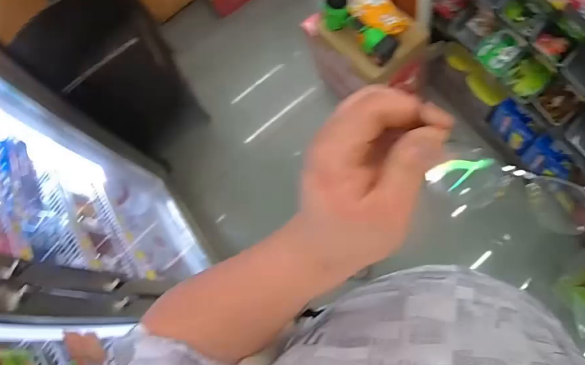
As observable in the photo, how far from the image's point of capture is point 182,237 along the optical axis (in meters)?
1.460

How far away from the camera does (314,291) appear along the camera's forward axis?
31.1cm

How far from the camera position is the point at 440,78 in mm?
1579

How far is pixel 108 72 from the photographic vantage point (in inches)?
60.58

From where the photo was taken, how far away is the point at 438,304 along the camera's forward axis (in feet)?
1.198

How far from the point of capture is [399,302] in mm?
376

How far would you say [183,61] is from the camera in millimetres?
2300

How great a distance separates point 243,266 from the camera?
34.0cm

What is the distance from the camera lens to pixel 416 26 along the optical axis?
4.146ft
